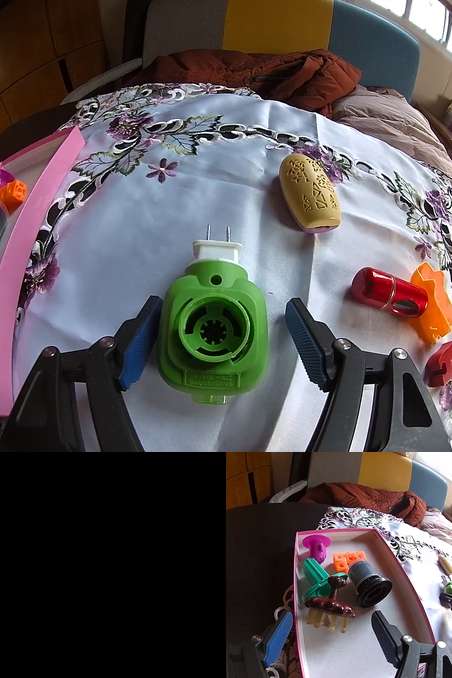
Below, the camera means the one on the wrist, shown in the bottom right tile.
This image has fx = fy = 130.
> How far does the camera sit from the pink-rimmed box located at (396, 580) in cm?
Depth: 23.5 centimeters.
> How far is the pink-rimmed box located at (396, 580) from the spot at (393, 493) in cm?
Close to 68.8 centimeters.
> Give me the depth of the spot at (336, 530). I need it in cm.
28.3 centimeters.
> In this image, which is closer: the spot at (312, 656) or the spot at (393, 493)?
Pretty sure it's the spot at (312, 656).
> Compute the norm of the vector from the spot at (289, 512) to the spot at (336, 530). I need it in cm.
Close to 22.0 centimeters.
> What's the distance to the spot at (366, 549) from the camera position in cm?
I'd say 28.7 centimeters.
> For this image, determine the depth of the spot at (231, 541). I need it in cm.
Somewhere near 27.8 centimeters.
> How far from the camera would you say the spot at (289, 512) is in cm?
Depth: 39.2 centimeters.
